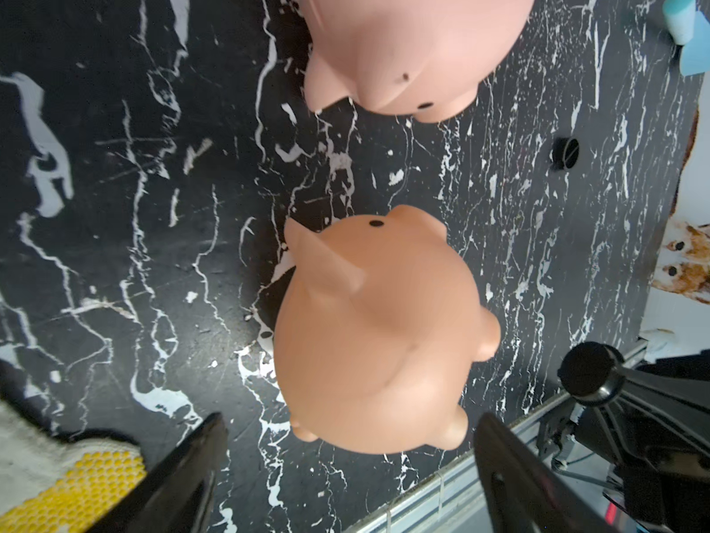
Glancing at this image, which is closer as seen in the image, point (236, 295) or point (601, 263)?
point (236, 295)

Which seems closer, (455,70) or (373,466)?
(455,70)

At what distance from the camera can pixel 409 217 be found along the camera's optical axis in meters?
0.148

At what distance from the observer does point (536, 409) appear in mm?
429

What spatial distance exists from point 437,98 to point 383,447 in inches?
5.82

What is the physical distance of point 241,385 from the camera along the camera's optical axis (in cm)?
19.2

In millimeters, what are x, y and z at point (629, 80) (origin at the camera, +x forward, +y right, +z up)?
(356, 331, 209)

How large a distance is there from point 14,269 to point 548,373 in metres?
0.533

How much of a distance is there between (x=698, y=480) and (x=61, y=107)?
0.353 meters

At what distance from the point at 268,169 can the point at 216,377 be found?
12.1 centimetres

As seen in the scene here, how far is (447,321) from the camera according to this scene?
124 millimetres

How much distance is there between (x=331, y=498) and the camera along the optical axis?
257 millimetres

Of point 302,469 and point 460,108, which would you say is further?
point 302,469

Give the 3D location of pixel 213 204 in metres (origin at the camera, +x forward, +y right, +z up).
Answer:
(0.160, -0.076, 0.031)

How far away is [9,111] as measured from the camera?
116 mm

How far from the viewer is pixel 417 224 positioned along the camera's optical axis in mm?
145

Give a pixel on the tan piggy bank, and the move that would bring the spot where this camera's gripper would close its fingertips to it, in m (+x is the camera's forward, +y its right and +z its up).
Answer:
(375,332), offset (0.022, 0.008, 0.025)

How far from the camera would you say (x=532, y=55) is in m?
0.260
